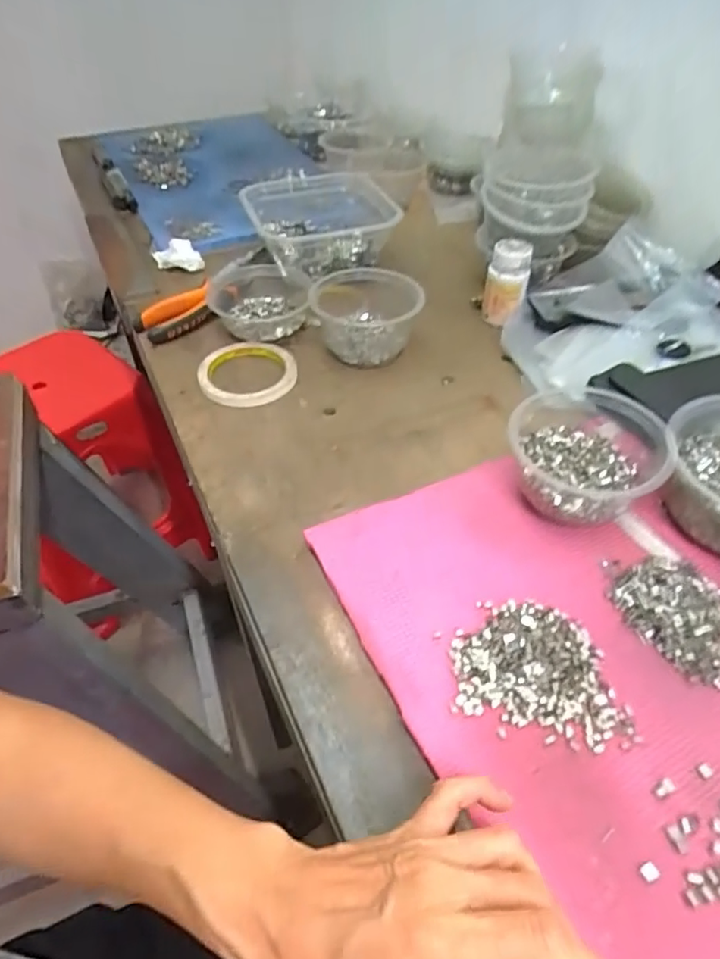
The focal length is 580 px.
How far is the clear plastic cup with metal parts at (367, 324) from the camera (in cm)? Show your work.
Opposite edges: (308, 301), (426, 301)
Physical size ≈ 12.8 cm
Size in pixels = 426 - 308 = 118 px
Depth = focal length · physical size / size in pixels = 580 · 12.8 / 118 = 62.9 cm
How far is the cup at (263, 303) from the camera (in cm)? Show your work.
Opposite edges: (207, 303), (308, 303)
Physical size ≈ 11.4 cm
Size in pixels = 308 - 207 = 101 px
Depth = focal length · physical size / size in pixels = 580 · 11.4 / 101 = 65.5 cm
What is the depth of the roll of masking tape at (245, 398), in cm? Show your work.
Opposite edges: (196, 375), (297, 375)
Physical size ≈ 10.4 cm
Size in pixels = 297 - 196 = 101 px
Depth = focal length · physical size / size in pixels = 580 · 10.4 / 101 = 59.7 cm
